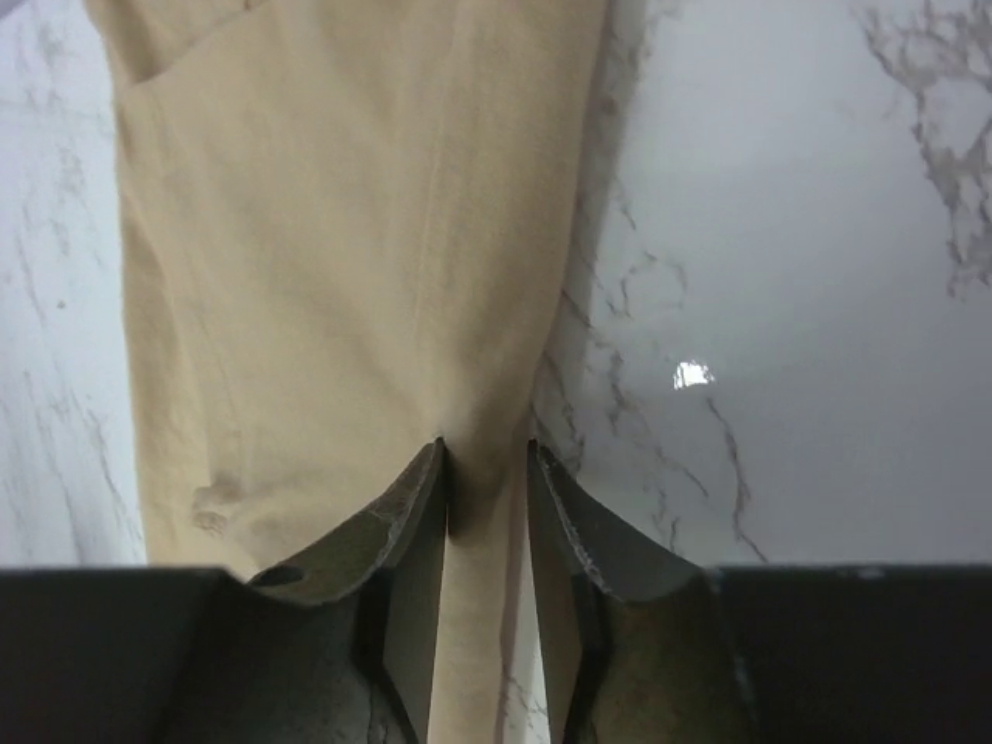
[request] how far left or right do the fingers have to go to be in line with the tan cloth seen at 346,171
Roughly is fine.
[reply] Just about 4 cm left.
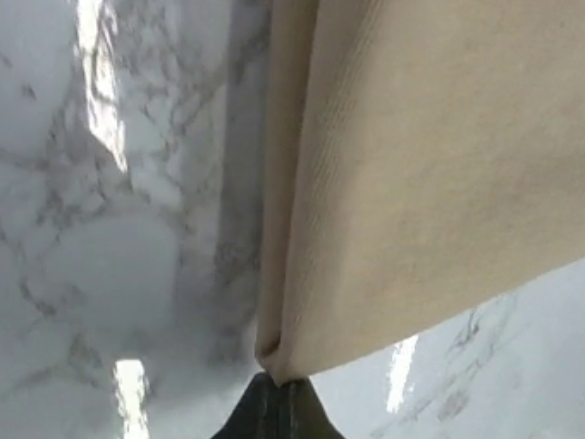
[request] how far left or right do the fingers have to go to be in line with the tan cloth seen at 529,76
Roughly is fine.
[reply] Just about 5 cm right.
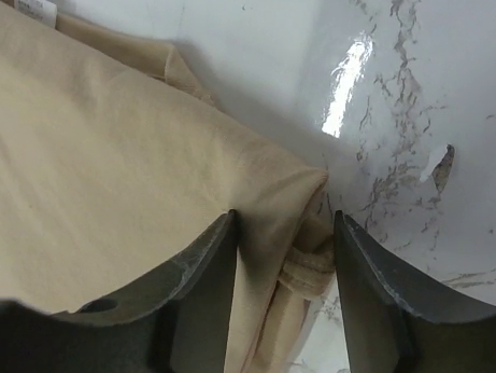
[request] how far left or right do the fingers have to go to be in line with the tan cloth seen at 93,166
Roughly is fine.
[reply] Just about 8 cm left.
